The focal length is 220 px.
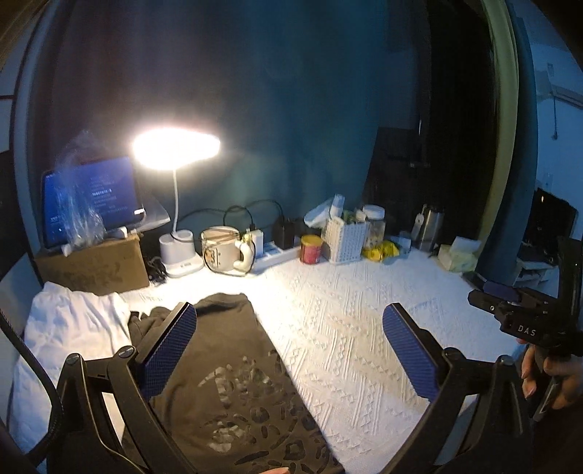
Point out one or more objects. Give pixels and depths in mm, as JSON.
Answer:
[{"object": "red can", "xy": [310, 248], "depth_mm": 568}, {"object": "white basket", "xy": [346, 237], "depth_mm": 563}, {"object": "lit desk lamp", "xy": [175, 146], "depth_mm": 322}, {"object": "mug", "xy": [222, 251], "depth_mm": 499}, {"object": "power strip", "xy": [277, 253], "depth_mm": 576}, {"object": "dark olive shirt", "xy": [226, 364], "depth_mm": 281}]

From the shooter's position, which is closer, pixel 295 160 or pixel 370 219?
pixel 295 160

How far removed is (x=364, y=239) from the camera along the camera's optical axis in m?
0.59

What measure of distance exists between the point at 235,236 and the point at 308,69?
0.42 m

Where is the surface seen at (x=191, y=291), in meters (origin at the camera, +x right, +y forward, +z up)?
(-0.213, 0.440, -0.110)

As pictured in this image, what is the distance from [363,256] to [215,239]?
416mm

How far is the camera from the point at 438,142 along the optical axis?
653 mm

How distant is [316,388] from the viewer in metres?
0.28

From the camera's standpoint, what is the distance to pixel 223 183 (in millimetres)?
500

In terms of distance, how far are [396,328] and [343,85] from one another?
0.52 m

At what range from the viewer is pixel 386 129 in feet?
2.20

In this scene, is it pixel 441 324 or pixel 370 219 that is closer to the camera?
pixel 441 324

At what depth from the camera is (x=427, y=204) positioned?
2.119 ft

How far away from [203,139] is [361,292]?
18.12 inches

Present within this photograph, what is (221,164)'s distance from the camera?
0.47m

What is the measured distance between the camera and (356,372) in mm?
303

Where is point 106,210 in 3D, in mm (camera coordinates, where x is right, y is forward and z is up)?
(-364, 329, 59)

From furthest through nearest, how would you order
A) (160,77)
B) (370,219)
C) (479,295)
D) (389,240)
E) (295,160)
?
(389,240) → (370,219) → (295,160) → (160,77) → (479,295)
